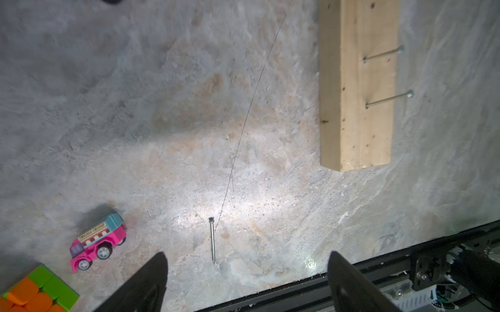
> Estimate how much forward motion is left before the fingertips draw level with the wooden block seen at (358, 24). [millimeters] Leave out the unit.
168
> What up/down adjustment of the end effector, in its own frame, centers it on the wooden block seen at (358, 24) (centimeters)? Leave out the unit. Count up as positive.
12.5
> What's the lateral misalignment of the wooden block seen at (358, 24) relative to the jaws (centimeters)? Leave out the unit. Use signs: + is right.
12.1
